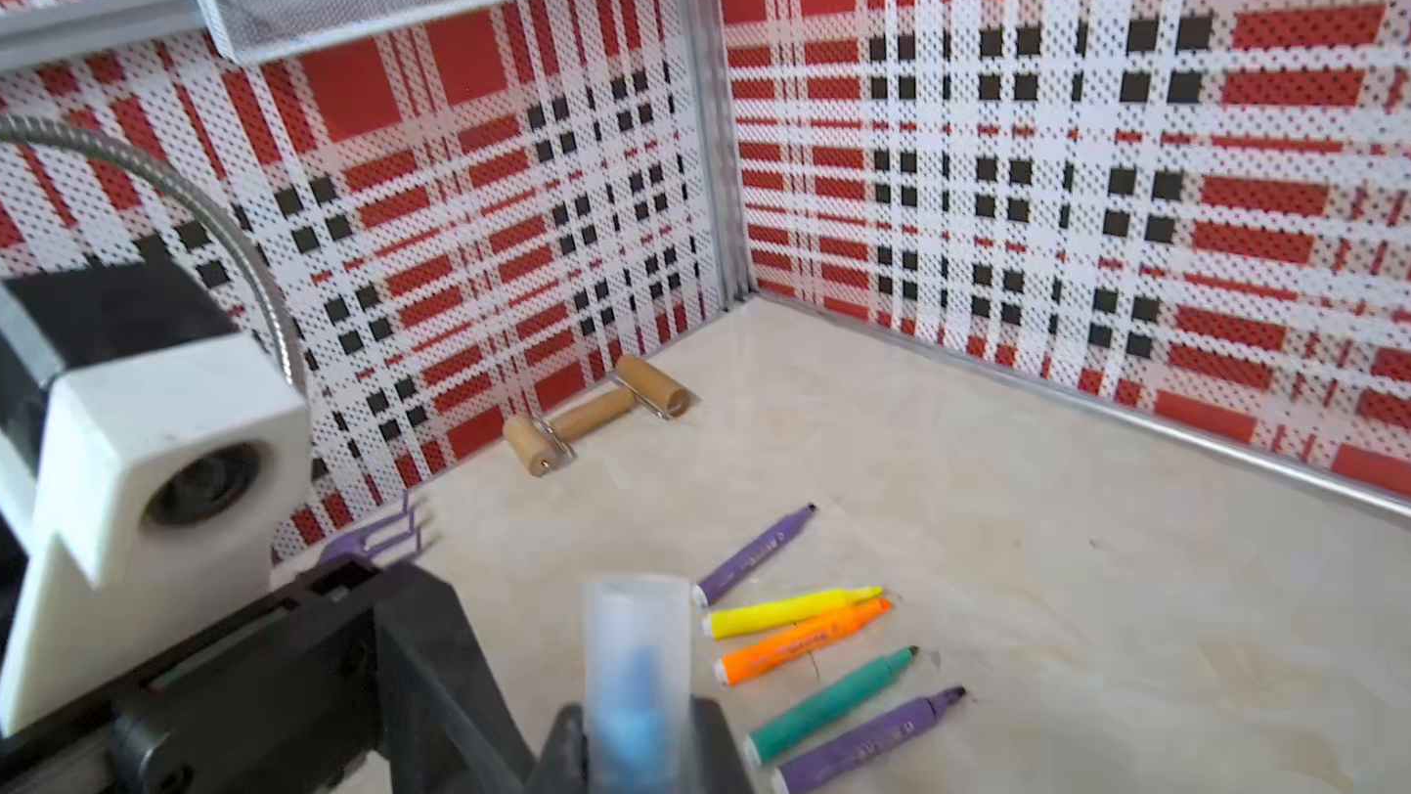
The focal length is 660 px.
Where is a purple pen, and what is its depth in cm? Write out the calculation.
Location: (917, 715)
Edges: (775, 790), (965, 690)
Span in the image = √((965 - 775)² + (790 - 690)²) = 215 px
Actual span ≈ 12.4 cm
Depth = focal length · actual span / span in the image = 660 · 12.4 / 215 = 38.1 cm
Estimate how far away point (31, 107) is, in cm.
46.9
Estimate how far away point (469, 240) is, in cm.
69.0
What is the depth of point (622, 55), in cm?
72.7
